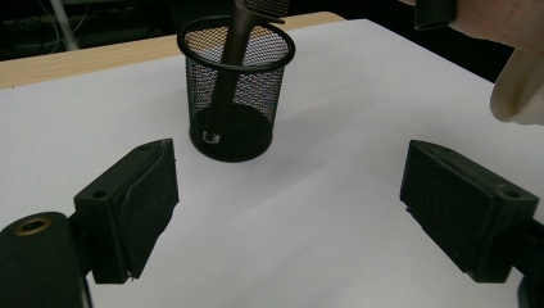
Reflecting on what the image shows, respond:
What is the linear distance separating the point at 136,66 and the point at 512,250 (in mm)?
376

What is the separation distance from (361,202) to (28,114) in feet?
1.04

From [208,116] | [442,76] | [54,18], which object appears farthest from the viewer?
[54,18]

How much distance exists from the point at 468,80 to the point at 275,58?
0.39 meters

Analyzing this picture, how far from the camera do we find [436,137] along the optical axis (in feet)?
1.08

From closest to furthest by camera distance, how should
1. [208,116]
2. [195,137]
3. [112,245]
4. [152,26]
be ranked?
1. [112,245]
2. [208,116]
3. [195,137]
4. [152,26]

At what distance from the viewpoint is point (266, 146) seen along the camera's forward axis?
0.27m

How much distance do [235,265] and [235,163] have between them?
0.09 metres

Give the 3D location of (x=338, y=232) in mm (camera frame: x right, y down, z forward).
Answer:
(54, 63, 221)

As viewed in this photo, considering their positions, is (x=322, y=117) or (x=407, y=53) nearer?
(x=322, y=117)

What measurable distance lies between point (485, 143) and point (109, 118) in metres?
0.43

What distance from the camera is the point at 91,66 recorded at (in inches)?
14.05

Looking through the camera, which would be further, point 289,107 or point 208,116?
point 289,107

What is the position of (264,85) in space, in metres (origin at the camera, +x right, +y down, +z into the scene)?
(-0.004, -0.050, 0.205)

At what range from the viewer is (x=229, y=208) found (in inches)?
8.75

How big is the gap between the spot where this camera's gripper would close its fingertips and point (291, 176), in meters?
0.14

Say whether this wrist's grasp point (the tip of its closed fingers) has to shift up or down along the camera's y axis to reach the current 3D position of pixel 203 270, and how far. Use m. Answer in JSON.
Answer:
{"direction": "down", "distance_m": 0.072}

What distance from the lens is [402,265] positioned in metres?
0.21

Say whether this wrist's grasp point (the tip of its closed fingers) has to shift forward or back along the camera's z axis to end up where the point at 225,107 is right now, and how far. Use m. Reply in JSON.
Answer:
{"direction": "forward", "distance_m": 0.099}

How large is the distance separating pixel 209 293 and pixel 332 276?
8.5 centimetres

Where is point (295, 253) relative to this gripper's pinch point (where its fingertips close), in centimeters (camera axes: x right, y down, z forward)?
(0.8, 6.7, 9.2)

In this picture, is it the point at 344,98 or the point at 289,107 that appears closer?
the point at 289,107

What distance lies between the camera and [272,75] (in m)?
0.20

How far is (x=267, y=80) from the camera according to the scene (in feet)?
0.66

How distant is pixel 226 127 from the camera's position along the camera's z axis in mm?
229

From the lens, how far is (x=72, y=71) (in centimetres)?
34.5

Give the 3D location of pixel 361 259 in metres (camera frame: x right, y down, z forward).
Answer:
(0.068, 0.080, 0.208)
